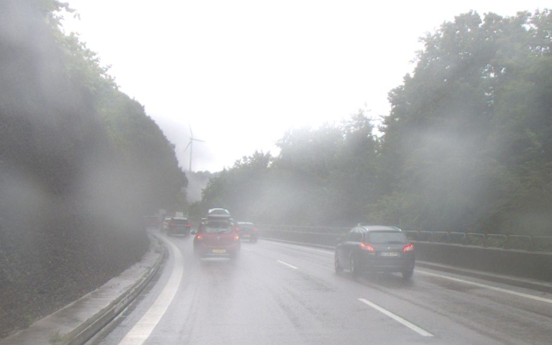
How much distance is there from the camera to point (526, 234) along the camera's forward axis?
40.2m

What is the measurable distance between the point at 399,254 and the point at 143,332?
12845 millimetres

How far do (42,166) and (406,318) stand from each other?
22.1 ft

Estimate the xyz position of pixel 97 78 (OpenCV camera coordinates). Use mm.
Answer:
(-5174, -2589, 25657)

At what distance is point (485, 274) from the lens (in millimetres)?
25280

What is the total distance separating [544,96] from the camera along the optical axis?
5125 cm

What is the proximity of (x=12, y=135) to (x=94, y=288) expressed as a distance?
4450 millimetres

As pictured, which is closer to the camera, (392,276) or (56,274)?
(56,274)

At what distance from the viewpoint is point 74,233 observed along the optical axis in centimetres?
1675

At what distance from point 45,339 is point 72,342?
33 centimetres

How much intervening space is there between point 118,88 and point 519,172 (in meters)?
30.8

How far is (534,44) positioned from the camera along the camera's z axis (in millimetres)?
48430

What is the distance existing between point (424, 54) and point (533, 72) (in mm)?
15386

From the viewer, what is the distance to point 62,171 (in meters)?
17.3

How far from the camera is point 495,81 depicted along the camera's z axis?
202 feet

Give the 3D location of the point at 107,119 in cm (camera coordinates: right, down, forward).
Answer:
(-631, -189, 3313)

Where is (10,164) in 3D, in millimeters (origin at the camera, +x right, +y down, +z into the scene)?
(-3891, -108, 12945)

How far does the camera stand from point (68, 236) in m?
15.9

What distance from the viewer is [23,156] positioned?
13.9 m
